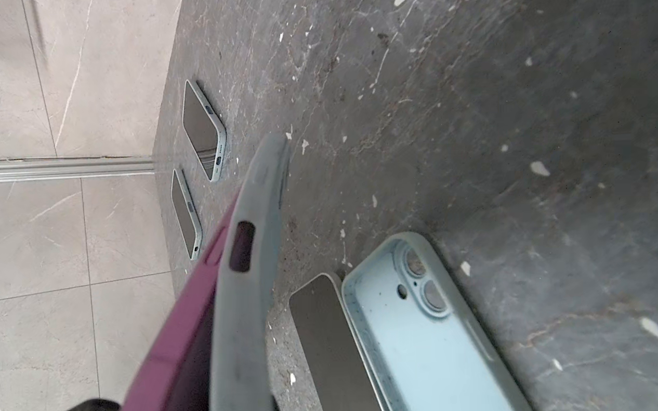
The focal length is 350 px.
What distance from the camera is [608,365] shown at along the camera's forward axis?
14.6cm

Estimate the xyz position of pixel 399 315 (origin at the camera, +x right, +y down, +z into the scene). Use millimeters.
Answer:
(37, 58, 212)

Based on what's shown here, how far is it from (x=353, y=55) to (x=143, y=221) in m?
0.787

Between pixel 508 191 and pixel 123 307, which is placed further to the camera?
pixel 123 307

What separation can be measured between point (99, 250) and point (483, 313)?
0.837m

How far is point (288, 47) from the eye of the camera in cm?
28.2

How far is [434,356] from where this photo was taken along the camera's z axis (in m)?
0.196

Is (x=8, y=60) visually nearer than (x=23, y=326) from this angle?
Yes

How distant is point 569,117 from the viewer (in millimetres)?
148

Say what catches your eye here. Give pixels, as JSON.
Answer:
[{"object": "grey phone case", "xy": [247, 328]}]

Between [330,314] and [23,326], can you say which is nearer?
[330,314]

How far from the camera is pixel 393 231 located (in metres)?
0.214

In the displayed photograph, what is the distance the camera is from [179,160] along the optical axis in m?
0.596

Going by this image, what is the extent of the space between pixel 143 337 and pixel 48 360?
0.643 ft

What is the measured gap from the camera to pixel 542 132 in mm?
154

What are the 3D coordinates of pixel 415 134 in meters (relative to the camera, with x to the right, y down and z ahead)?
(0.042, -0.034, 0.197)

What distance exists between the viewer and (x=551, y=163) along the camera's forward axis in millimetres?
153

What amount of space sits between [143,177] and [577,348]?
3.078 feet
